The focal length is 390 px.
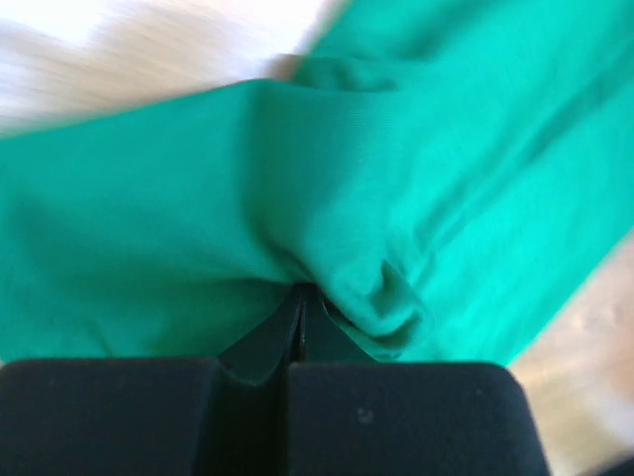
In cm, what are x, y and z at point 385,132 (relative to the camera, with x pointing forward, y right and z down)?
(14.2, 2.4, -4.0)

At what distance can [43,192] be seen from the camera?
10.7 centimetres

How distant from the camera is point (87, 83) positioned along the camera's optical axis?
4.05 inches

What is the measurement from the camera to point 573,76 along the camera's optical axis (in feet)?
0.585

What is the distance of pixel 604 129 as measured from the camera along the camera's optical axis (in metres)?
0.199

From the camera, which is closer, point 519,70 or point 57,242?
point 57,242

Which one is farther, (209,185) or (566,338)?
(566,338)

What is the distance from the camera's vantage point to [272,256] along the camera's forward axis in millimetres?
139

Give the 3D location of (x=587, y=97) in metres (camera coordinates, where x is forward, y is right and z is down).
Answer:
(0.187, 0.131, -0.071)

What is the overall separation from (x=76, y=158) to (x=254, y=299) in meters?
0.073

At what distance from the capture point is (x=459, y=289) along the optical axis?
19.1 centimetres

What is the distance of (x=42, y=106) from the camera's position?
0.101m

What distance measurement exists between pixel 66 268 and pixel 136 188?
0.033 m

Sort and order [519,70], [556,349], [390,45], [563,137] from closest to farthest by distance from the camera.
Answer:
[390,45]
[519,70]
[563,137]
[556,349]

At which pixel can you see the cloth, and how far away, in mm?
(327,198), 136 mm

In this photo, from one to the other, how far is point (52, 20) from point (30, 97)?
2.0cm

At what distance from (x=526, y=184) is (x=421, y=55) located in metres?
0.090

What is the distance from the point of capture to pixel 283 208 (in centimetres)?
13.3
